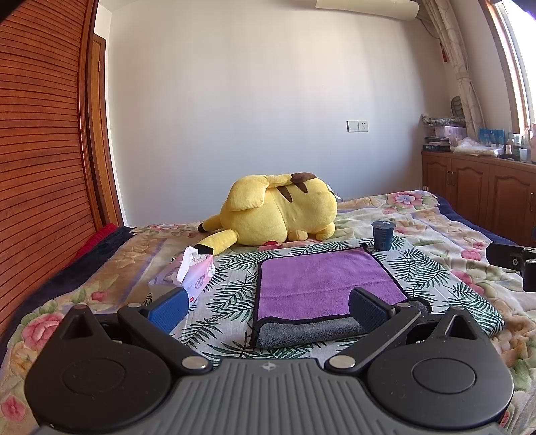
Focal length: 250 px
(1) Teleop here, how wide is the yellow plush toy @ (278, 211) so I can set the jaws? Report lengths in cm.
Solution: ~21 cm
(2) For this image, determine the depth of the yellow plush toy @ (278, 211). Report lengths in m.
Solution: ~0.78 m
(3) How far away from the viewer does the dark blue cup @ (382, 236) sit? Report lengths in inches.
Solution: ~24 in
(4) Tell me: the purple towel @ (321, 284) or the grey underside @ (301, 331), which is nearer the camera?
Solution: the grey underside
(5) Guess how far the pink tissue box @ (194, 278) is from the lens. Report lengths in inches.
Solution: ~19 in
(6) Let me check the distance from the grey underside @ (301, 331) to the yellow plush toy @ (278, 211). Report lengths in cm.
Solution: ~48 cm
